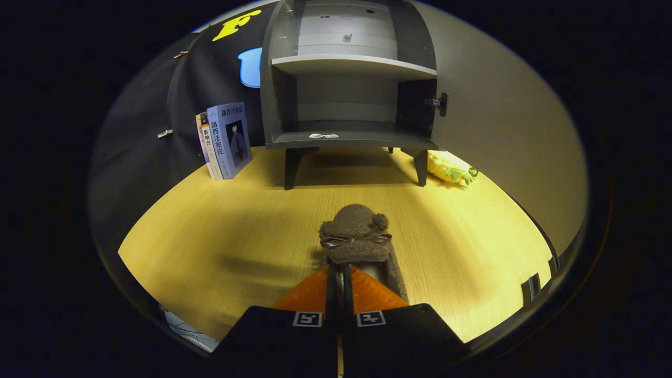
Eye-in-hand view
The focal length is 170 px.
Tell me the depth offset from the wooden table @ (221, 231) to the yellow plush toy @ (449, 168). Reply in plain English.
Along the viewing axis, the yellow plush toy @ (449, 168) lies beyond the wooden table @ (221, 231) by 3.4 inches.
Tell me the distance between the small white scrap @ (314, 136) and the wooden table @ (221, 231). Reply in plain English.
The distance separating the small white scrap @ (314, 136) and the wooden table @ (221, 231) is roughly 10.7 inches.
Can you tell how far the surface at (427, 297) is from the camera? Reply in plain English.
The depth of the surface at (427, 297) is 6.0 inches.
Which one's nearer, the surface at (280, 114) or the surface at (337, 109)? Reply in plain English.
Between the surface at (280, 114) and the surface at (337, 109), the one that comes first in depth is the surface at (280, 114).
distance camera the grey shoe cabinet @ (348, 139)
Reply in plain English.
The scene depth at the grey shoe cabinet @ (348, 139) is 11.3 inches.
